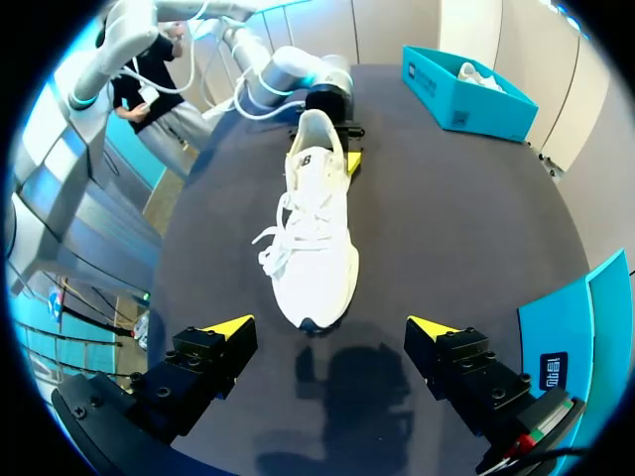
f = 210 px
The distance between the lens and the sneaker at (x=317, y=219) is 221 millimetres.
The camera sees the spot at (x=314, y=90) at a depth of 277 millimetres.
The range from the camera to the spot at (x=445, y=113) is 354 millimetres.
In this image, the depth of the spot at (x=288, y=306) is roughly 209 millimetres.
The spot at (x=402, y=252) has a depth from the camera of 277 millimetres.
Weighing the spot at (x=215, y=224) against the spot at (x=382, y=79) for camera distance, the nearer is the spot at (x=215, y=224).
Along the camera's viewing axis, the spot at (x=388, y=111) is 435 millimetres out.
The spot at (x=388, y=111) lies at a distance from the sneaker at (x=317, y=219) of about 406 millimetres.
